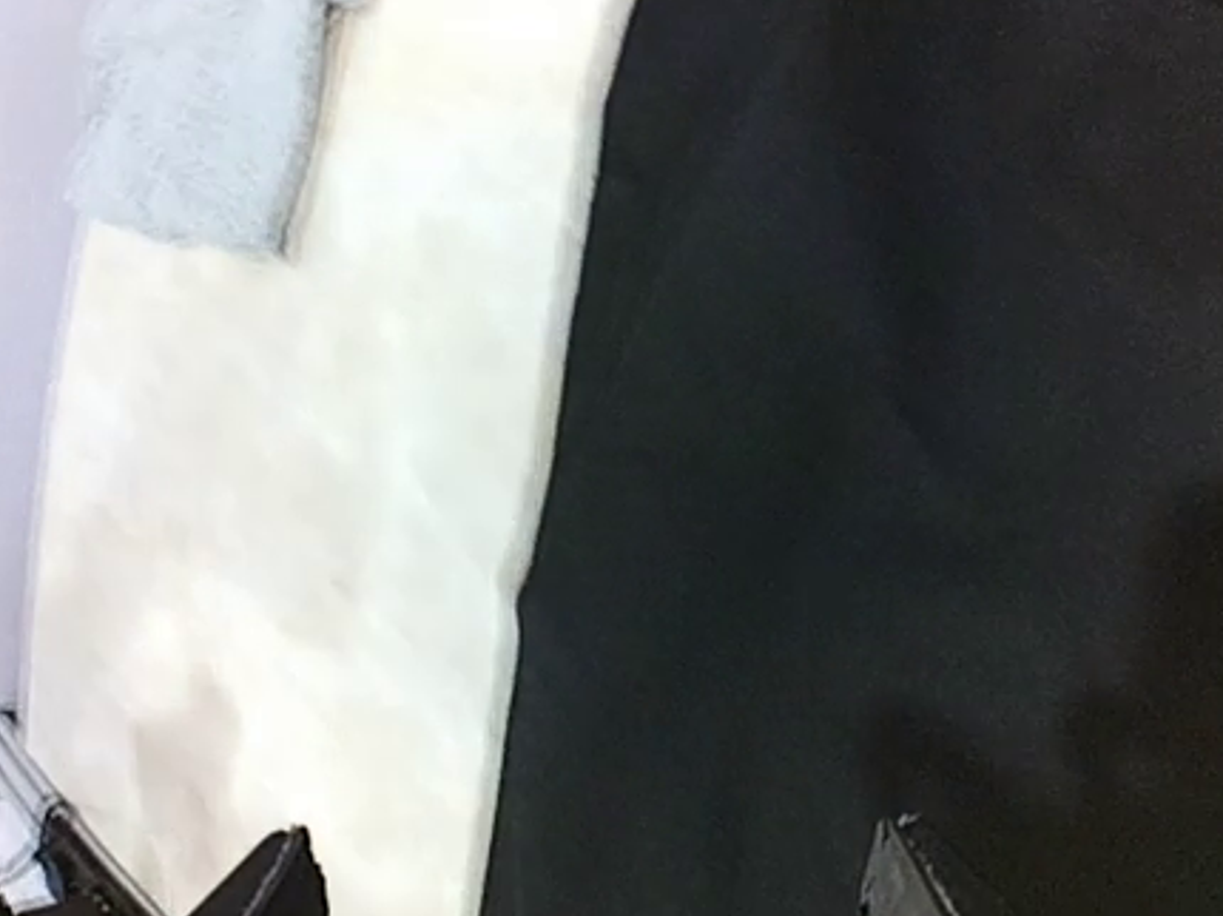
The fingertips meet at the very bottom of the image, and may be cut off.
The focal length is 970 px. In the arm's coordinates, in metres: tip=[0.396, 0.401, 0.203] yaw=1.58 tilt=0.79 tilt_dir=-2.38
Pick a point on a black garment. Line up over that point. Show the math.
Black garment: pixel (982, 348)
Where the gripper would land: (983, 627)
Offset right in the image: about 0.005 m
Offset up in the image: about 0.076 m
Image right, in the arm's axes = (cos(yaw), sin(yaw)) = (cos(1.58), sin(1.58)) = (-0.009, 1.000)
Image up, in the arm's axes = (-sin(yaw), cos(yaw)) = (-1.000, -0.009)
Move = offset right * image right + offset up * image up = 0.005 * (-0.009, 1.000) + 0.076 * (-1.000, -0.009) = (-0.076, 0.004) m
Target = tip + move = (0.396, 0.401) + (-0.076, 0.004) = (0.320, 0.405) m
Length of the move = sqrt((-0.076)^2 + 0.004^2) = 0.076 m
Lined up before moving (within 0.02 m)? 0.076 >= 0.02, so no
